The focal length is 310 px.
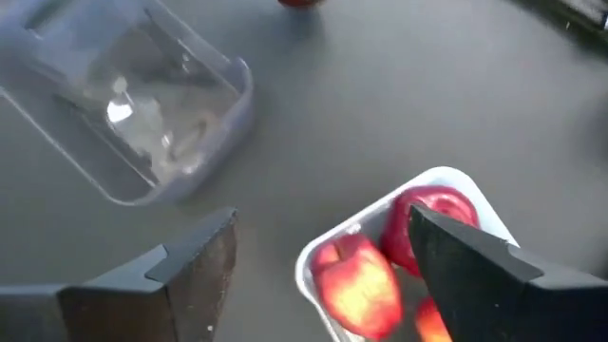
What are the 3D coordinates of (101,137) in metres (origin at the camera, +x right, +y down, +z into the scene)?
(-0.221, -0.038, 0.338)

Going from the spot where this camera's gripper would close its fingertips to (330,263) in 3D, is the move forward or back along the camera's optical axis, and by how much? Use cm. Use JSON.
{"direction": "forward", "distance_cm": 11.7}

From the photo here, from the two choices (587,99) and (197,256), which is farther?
(587,99)

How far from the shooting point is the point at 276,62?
0.34 m

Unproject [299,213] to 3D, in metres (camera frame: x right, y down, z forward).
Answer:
(-0.002, 0.042, 0.315)

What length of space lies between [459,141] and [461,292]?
0.923ft

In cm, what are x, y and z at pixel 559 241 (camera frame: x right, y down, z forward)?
(25.4, 6.9, 30.1)

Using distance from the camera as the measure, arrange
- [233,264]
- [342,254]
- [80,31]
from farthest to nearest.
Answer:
[80,31]
[342,254]
[233,264]

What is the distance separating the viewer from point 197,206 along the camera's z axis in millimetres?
317

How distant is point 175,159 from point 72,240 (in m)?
0.14

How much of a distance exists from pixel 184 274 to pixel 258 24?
1.135 feet

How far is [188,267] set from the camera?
0.221 feet

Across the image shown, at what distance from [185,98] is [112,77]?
86mm

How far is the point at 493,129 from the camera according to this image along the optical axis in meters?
0.32

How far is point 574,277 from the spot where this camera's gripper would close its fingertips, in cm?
6.5

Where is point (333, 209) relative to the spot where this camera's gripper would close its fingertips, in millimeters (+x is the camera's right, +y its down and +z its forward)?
(22, 20, 206)

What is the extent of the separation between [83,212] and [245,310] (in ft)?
0.67

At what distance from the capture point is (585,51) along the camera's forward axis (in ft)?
1.09

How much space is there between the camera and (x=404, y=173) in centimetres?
31.8

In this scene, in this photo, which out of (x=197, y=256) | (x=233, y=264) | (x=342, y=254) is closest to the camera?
(x=197, y=256)

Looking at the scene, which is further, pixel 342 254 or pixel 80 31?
pixel 80 31

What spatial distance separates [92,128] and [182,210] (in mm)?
139

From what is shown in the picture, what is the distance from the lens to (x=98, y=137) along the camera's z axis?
0.34 metres

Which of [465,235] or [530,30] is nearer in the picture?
[465,235]

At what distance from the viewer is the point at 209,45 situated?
347 millimetres

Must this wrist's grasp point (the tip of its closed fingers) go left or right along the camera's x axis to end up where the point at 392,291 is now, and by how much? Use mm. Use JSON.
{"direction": "right", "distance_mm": 54}

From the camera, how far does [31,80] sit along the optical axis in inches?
13.41
